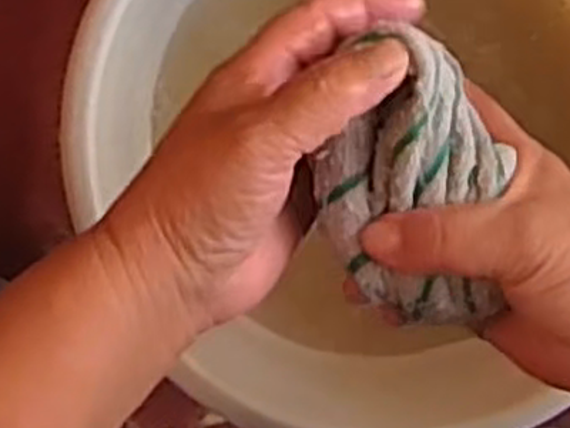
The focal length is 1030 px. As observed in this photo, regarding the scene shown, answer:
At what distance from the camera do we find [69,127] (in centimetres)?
60.0

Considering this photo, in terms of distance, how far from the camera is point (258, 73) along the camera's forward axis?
36.6cm

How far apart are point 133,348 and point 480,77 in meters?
0.45

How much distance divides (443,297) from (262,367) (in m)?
0.28

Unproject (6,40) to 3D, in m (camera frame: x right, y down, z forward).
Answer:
(-0.199, -0.124, 0.739)

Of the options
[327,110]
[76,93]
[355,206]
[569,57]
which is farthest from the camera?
[569,57]

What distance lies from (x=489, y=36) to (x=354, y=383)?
0.26 meters

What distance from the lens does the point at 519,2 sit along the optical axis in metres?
0.71

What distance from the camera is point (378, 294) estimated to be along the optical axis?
380mm

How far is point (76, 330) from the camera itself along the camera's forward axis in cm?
32.6

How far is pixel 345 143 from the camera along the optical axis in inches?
14.49

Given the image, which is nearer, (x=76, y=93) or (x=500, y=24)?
(x=76, y=93)

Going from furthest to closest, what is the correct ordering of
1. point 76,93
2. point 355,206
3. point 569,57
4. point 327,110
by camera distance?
1. point 569,57
2. point 76,93
3. point 355,206
4. point 327,110

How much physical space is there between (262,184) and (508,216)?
88 mm

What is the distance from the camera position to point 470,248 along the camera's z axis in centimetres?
35.1

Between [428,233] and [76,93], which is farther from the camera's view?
[76,93]

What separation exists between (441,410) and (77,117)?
284 millimetres

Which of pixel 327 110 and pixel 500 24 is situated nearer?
pixel 327 110

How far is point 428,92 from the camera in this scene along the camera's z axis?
0.35 m

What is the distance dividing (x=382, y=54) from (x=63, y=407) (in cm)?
15.0

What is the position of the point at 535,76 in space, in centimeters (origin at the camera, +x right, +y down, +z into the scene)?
(17.6, -9.7, 71.8)

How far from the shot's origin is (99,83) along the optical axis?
23.77 inches

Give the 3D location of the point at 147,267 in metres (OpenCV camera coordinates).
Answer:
(-0.044, 0.017, 0.334)
